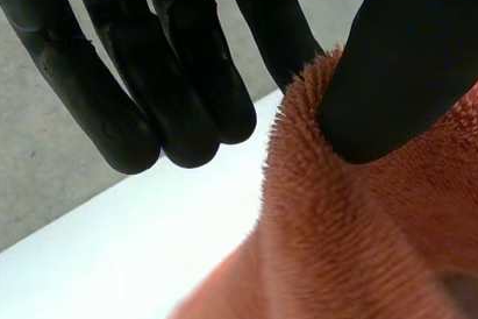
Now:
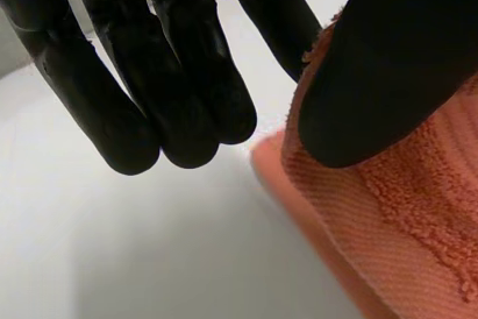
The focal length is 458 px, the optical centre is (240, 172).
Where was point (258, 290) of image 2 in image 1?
out of view
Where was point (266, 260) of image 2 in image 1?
out of view
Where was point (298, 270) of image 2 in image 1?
out of view
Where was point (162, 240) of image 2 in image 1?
out of view
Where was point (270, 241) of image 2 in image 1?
out of view
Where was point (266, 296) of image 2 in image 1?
out of view
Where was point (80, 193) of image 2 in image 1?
out of view
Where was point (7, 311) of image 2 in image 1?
out of view
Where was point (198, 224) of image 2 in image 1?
out of view
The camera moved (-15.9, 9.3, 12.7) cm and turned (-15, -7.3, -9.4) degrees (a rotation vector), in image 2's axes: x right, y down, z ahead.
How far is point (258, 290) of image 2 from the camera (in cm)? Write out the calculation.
Match in image 1: out of view, so can't triangulate
Depth by eye ≈ 18.3 cm
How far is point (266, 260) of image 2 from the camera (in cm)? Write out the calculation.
Match in image 1: out of view, so can't triangulate
Depth by eye ≈ 19.3 cm
